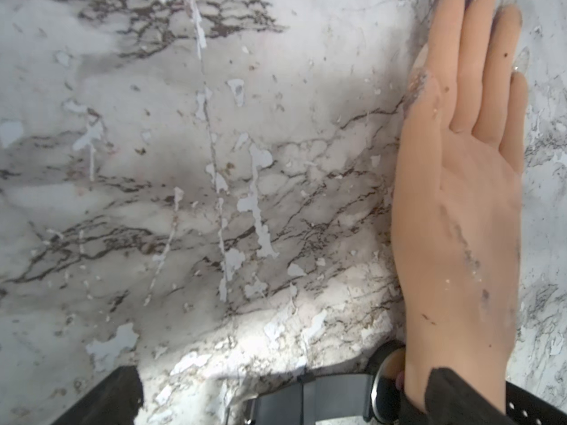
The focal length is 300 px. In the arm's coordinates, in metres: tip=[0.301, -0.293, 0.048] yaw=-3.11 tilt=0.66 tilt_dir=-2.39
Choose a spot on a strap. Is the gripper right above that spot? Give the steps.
Strap: pixel (311, 400)
Where the gripper would land: (240, 336)
Offset right in the image ≈ 0.032 m
Offset up in the image ≈ -0.033 m
Image right, in the arm's axes = (cos(yaw), sin(yaw)) = (cos(-3.11), sin(-3.11)) = (-1.000, -0.032)
Image up, in the arm's axes = (-sin(yaw), cos(yaw)) = (0.032, -1.000)
Move = offset right × image right + offset up × image up = 0.032 × (-1.000, -0.032) + (-0.033) × (0.032, -1.000) = (-0.033, 0.032) m
Goal = tip + move = (0.301, -0.293) + (-0.033, 0.032) = (0.268, -0.261) m
Length of the move = √((-0.033)² + 0.032²) = 0.046 m
Lined up (within 0.02 m)? 0.046 ≥ 0.02, so no
